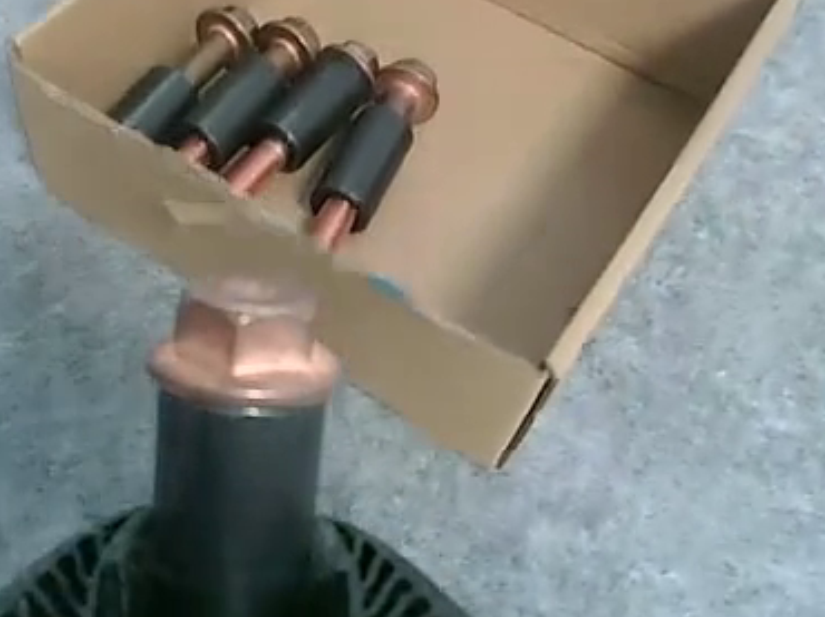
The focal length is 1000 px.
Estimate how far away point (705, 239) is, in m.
0.29
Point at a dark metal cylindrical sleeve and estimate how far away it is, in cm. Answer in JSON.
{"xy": [366, 154], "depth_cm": 27.9}
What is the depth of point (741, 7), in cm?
29.0
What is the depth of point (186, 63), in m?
0.30
